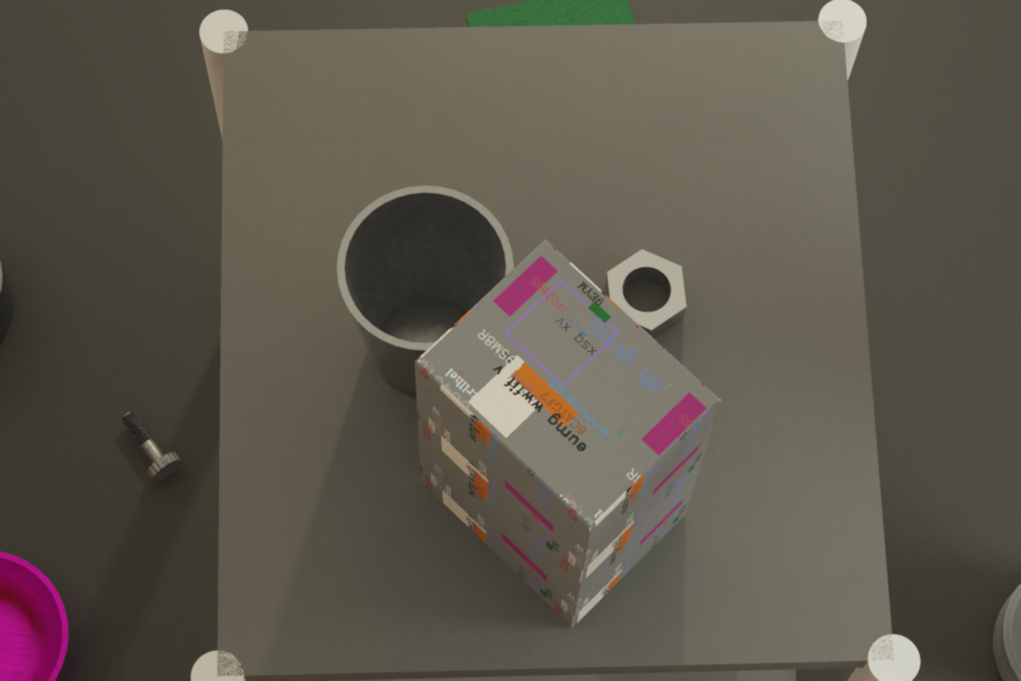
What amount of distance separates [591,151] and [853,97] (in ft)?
1.28

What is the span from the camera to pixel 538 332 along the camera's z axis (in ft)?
3.03

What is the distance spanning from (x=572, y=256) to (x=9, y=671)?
435mm

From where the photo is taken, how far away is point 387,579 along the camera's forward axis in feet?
3.45

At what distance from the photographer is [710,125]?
112.4 centimetres

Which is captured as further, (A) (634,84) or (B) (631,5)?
(B) (631,5)

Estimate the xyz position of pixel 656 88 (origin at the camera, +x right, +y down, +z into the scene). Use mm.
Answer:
(65, -113, 1130)

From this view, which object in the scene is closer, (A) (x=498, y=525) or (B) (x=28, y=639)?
(A) (x=498, y=525)

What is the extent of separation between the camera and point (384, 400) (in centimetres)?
107.8

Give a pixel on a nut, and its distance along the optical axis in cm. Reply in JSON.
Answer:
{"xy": [657, 275], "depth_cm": 108.9}

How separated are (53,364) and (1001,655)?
0.54m

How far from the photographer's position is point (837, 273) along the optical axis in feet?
3.61

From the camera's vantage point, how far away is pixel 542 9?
1453mm

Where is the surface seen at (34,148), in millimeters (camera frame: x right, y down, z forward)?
(-272, -110, 1448)

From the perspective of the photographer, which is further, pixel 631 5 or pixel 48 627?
pixel 631 5

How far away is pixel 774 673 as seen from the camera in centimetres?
134.1

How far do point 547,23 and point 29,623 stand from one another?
0.45 meters

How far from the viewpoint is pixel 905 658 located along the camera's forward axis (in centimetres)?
104.5

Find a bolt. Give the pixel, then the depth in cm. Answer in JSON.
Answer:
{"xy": [151, 450], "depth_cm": 137.6}
